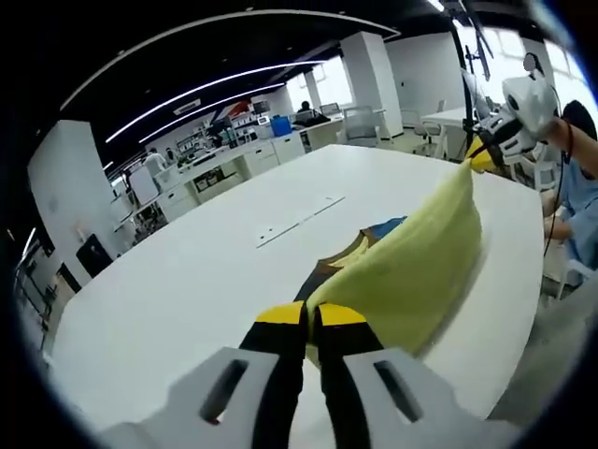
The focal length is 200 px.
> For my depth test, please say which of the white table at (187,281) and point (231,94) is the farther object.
Point (231,94)
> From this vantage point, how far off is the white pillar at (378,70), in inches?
Approx. 128.2 in
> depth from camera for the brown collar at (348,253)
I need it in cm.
Approx. 38.0 cm
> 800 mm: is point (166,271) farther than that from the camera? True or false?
False
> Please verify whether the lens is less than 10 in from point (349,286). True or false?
True
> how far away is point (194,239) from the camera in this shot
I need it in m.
Approx. 0.609 m
